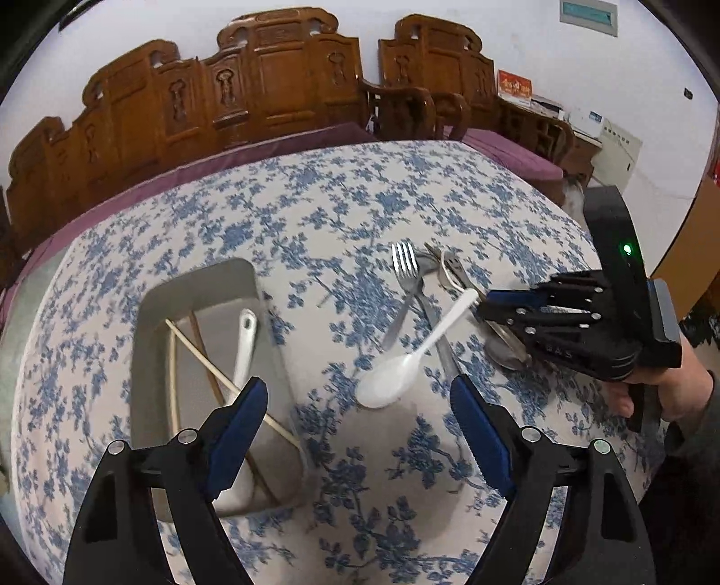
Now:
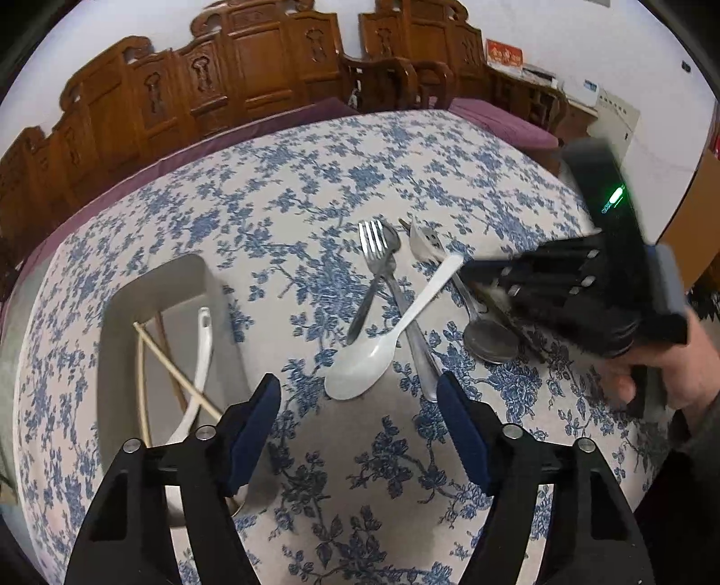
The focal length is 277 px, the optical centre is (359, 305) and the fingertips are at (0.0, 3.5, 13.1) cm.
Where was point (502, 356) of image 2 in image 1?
[517, 365]
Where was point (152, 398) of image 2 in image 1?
[184, 394]
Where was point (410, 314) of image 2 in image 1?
[439, 330]
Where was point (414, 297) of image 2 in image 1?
[442, 314]
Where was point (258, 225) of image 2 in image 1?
[293, 239]
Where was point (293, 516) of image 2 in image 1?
[332, 508]
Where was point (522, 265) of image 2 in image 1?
[537, 296]
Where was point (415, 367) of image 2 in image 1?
[444, 373]
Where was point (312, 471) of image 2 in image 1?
[352, 465]
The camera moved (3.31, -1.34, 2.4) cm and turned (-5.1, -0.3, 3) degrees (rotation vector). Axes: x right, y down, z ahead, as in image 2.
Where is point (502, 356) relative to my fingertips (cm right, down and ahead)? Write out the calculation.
Same point in image 1: (517, 365)
Lens distortion: too large to triangulate
Depth ≈ 19.3 cm
Right of the camera ≈ 11.1 cm
Down from the camera ≈ 3.9 cm
From the fingertips = (right, down, depth) - fingertips = (11.1, 3.9, 19.3) - (0.0, 3.5, 13.1) = (11.1, 0.4, 6.2) cm
Would the fingertips close on that exact spot? no
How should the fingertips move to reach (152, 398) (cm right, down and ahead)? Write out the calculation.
Same point in image 1: (184, 394)
Lens distortion: too large to triangulate
Depth ≈ 18.5 cm
Right of the camera ≈ -18.4 cm
Down from the camera ≈ 8.3 cm
From the fingertips = (right, down, depth) - fingertips = (-18.4, 8.3, 18.5) - (0.0, 3.5, 13.1) = (-18.4, 4.8, 5.4) cm
Would the fingertips close on that exact spot? no
